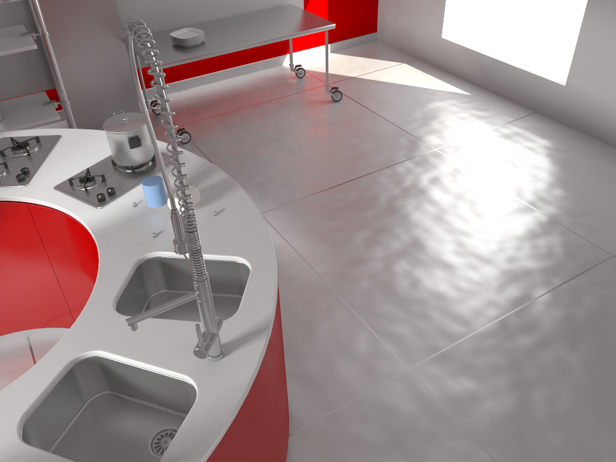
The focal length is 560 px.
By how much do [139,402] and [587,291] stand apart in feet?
7.90

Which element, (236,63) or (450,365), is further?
(236,63)

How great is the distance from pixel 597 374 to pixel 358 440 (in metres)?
1.16

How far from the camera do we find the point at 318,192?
385 cm

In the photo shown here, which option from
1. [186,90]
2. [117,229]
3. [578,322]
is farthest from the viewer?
[186,90]

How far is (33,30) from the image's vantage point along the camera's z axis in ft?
13.5

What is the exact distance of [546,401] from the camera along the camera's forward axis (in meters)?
2.48

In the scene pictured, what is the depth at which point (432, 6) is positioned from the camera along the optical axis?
532cm

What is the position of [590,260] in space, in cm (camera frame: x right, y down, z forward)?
(161, 17, 322)

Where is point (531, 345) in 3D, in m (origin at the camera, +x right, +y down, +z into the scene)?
(1.08, 0.56, 2.73)

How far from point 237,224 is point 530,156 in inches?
111

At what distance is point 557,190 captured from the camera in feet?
12.4

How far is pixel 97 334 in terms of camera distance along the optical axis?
1689mm

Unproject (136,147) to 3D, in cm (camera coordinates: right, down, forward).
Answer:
(-72, -35, 234)

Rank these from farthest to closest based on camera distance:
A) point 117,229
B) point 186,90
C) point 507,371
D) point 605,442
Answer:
point 186,90
point 507,371
point 605,442
point 117,229

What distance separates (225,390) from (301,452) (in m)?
0.96

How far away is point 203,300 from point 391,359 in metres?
1.48

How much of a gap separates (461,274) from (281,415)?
1.54 m

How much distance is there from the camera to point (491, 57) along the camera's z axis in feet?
16.2

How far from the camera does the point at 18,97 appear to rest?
15.0 feet

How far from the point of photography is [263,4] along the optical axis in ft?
16.3

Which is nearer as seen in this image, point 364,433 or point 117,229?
point 117,229

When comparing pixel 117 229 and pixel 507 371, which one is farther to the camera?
pixel 507 371
